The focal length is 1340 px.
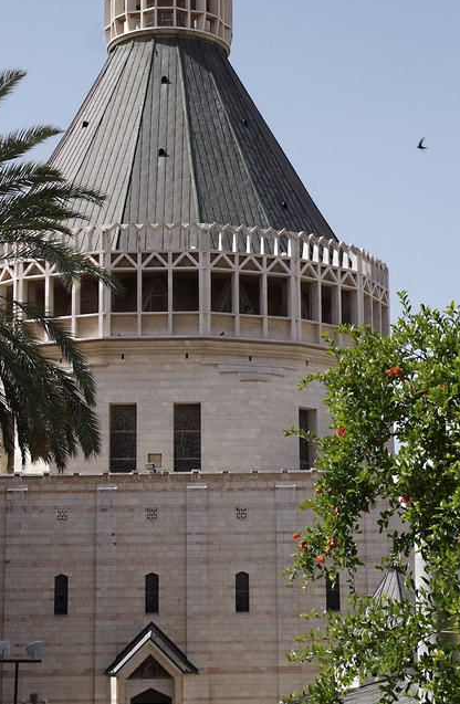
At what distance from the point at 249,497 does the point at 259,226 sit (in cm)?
1151

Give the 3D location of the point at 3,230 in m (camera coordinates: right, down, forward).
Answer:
(-4.21, -2.26, 24.78)

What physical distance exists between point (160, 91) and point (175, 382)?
13.3m

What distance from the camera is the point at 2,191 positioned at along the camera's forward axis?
2467cm

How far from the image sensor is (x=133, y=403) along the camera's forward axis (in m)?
46.9

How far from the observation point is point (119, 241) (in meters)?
46.9

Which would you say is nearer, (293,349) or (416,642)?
(416,642)

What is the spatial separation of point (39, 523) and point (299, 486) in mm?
8437

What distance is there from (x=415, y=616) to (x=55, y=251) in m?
14.6

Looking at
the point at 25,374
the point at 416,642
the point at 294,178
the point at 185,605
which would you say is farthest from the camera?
the point at 294,178

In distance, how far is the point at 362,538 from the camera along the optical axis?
43465 millimetres

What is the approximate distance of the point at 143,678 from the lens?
4139 cm

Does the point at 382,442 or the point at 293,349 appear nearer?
the point at 382,442

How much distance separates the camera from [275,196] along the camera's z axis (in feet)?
170

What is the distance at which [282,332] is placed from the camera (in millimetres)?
48152

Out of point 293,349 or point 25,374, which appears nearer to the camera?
point 25,374

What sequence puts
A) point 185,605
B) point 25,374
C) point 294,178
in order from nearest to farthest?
1. point 25,374
2. point 185,605
3. point 294,178

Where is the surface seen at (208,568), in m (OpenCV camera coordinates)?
(-0.68, 6.86, 42.69)

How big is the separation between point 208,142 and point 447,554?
41813 millimetres

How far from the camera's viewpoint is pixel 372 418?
41.8 feet

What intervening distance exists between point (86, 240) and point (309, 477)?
38.2ft

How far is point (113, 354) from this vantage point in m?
46.9

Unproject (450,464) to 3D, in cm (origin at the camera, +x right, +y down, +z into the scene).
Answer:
(203, 104, 1238)
